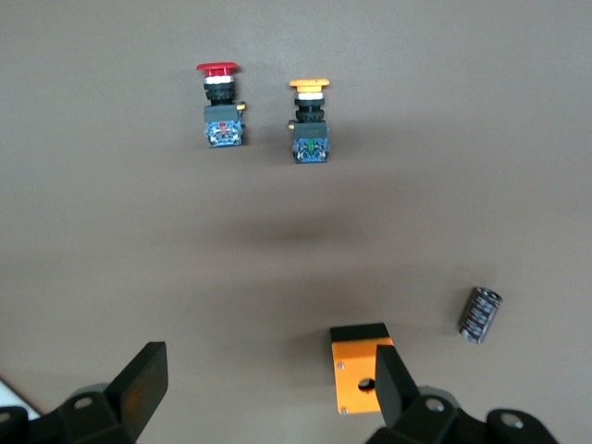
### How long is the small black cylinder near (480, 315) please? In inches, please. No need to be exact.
close to 3 in

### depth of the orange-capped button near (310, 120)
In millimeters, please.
The camera is 350 mm from the orange-capped button near (310, 120).

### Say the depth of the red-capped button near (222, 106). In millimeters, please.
Maybe 342 mm.

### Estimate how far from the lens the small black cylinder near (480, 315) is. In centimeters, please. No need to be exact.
I'd say 42 cm.

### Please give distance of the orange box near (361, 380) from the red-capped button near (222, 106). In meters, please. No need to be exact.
About 0.33 m, straight-line.

